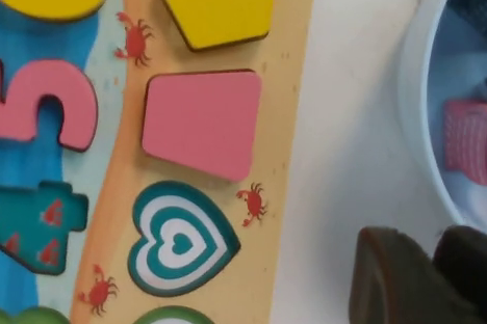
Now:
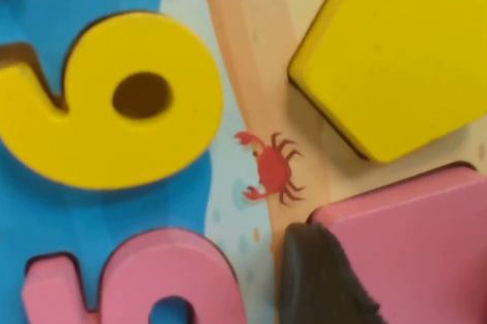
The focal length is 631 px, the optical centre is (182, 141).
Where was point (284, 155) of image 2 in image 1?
[143, 34]
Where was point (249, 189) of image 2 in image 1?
[117, 50]
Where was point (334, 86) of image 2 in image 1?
out of view
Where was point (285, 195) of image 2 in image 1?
[139, 61]
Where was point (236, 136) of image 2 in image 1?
[117, 14]
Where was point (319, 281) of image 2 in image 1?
on the gripper
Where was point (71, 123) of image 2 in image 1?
out of view
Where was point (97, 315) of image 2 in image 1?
[5, 97]
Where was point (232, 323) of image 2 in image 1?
[84, 124]
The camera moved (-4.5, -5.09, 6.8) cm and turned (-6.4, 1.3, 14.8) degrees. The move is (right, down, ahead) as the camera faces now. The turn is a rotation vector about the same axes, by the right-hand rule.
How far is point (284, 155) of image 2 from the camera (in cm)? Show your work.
Match in image 1: (143, 34)
Lens distortion: small
Corrected for the turn = (143, 34) rotated by (6.4, -1.3, -14.8) degrees = (92, -24)
Disparity in x = 92 - 284 = -192 px
Pixels from centre = 92 - 182 = -90 px
Depth = (focal length · move right - pixels from centre · move ahead) / disparity = (631 · (-4.5) - (-90) · 6.8) / (-192) = (-2839.5 - (-612)) / (-192) = -2227.5 / (-192) = 11.6 cm
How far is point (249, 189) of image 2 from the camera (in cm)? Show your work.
Match in image 1: (117, 50)
Lens distortion: small
Corrected for the turn = (117, 50) rotated by (6.4, -1.3, -14.8) degrees = (70, -1)
Disparity in y = -1 - 189 = -190 px
Pixels from centre = -1 - 141 = -142 px
Depth = (focal length · move down - pixels from centre · move ahead) / disparity = (631 · (-5.09) - (-142) · 6.8) / (-190) = (-3211.79 - (-965.6)) / (-190) = -2246.19 / (-190) = 11.8 cm
